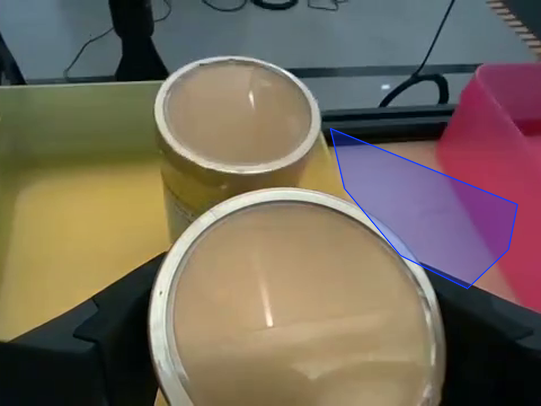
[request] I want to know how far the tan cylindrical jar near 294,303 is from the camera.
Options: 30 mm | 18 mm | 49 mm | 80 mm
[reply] 80 mm
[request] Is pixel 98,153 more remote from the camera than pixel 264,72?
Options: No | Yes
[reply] Yes
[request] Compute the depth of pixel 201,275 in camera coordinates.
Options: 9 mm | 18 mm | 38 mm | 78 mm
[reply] 78 mm
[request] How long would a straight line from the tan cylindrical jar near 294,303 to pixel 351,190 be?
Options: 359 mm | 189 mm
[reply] 189 mm
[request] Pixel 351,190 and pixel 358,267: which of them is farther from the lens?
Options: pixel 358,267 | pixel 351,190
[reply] pixel 351,190
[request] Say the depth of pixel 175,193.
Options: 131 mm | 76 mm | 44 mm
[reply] 131 mm
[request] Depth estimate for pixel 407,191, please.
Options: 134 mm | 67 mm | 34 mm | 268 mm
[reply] 268 mm
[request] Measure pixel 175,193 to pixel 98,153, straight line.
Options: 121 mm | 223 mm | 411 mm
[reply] 121 mm
